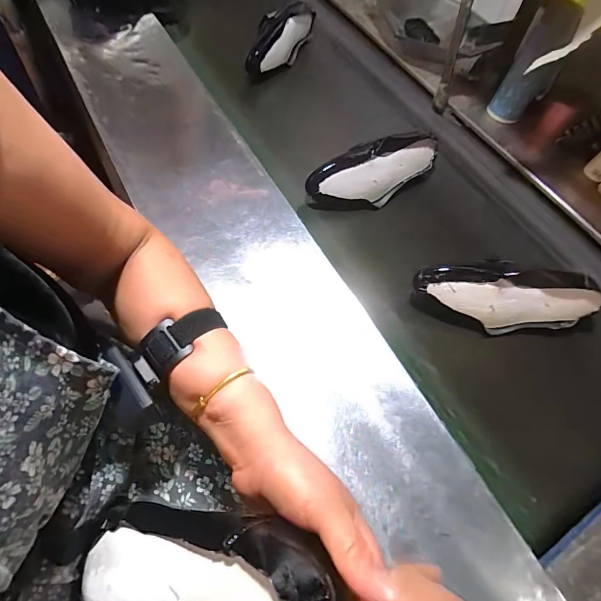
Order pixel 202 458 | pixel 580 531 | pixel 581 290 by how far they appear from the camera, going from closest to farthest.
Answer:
1. pixel 202 458
2. pixel 580 531
3. pixel 581 290

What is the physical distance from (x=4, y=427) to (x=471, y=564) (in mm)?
454

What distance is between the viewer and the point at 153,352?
285 millimetres

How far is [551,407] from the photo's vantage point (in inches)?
28.82

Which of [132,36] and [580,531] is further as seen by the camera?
[132,36]

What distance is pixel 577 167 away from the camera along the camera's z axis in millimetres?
795

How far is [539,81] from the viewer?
0.77m

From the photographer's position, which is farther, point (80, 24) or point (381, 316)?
point (80, 24)

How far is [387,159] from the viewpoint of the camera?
0.67 metres

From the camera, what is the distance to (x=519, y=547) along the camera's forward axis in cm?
41.3

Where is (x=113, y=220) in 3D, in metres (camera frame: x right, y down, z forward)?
(-0.138, -0.059, 0.274)

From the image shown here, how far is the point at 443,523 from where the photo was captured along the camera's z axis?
1.384ft

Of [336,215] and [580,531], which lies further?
[336,215]

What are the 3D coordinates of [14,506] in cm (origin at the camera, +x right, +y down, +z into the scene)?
(-16.0, 11.5, 20.5)

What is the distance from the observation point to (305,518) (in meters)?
0.22

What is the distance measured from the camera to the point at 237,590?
215 millimetres

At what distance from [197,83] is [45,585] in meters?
0.78

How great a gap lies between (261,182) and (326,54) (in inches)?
23.65

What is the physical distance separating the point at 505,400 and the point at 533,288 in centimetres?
30.8

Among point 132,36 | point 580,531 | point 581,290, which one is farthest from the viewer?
point 132,36

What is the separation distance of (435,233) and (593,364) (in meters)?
0.37

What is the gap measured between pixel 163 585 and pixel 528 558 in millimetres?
386

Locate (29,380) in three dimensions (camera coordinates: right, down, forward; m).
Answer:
(-0.149, 0.044, 0.202)
